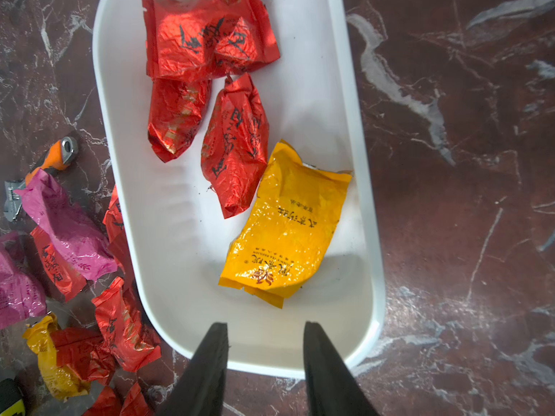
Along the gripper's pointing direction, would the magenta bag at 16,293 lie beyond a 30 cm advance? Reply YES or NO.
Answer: NO.
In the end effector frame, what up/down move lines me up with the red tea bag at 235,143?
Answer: 4.5 cm up.
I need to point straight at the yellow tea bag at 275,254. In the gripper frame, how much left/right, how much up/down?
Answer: 0.7 cm right, 2.1 cm down.
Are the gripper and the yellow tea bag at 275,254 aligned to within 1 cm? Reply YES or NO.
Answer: NO.
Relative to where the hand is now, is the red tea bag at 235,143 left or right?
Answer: Left.
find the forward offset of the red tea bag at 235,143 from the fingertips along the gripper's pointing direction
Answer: 9.9 cm.
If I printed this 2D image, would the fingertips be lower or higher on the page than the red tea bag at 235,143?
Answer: Lower.
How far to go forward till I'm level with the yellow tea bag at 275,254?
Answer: 7.2 cm.
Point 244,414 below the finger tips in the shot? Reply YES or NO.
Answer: YES.
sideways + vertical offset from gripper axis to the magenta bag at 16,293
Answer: 33.9 cm left, 17.0 cm down.
